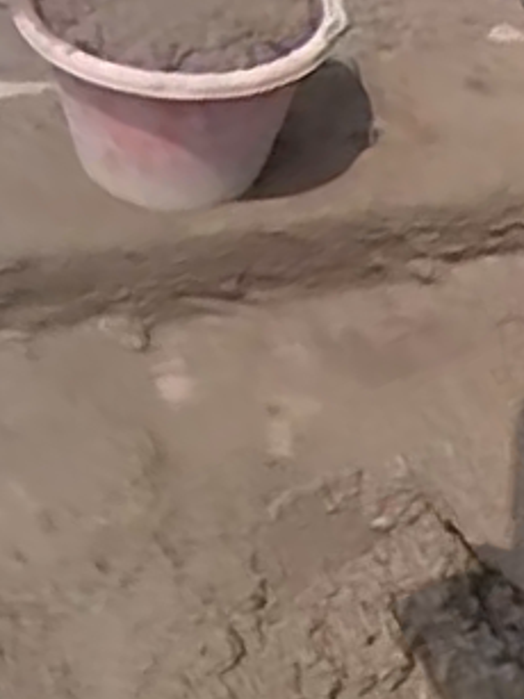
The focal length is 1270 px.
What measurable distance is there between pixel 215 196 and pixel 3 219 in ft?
0.561

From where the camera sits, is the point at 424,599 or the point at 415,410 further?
the point at 415,410

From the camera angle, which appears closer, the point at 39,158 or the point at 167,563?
the point at 167,563

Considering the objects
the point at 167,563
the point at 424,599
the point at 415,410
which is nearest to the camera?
the point at 424,599

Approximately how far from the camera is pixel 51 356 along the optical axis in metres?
1.062

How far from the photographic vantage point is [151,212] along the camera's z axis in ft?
3.437

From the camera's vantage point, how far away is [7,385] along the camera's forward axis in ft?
3.409

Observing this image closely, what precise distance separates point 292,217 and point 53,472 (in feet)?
0.943

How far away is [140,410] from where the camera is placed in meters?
1.041

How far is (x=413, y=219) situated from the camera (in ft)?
3.584

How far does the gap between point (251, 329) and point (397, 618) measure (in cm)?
63.7

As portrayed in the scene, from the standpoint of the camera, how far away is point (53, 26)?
950 mm

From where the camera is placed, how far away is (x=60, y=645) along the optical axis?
2.772 ft

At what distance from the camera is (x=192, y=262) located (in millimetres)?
1056

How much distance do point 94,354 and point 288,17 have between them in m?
0.312

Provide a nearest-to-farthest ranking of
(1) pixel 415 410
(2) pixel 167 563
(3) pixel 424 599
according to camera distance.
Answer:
(3) pixel 424 599, (2) pixel 167 563, (1) pixel 415 410

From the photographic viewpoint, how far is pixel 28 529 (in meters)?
0.959

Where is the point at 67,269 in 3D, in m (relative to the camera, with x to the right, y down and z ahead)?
(-0.156, -0.063, 1.026)

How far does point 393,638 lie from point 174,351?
2.081ft

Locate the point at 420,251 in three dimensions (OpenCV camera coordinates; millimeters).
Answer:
(137, -84, 1119)

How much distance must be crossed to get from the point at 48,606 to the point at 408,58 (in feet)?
2.065

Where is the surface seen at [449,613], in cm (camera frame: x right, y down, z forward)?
(7.4, 10.3, 48.9)

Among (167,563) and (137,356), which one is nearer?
(167,563)
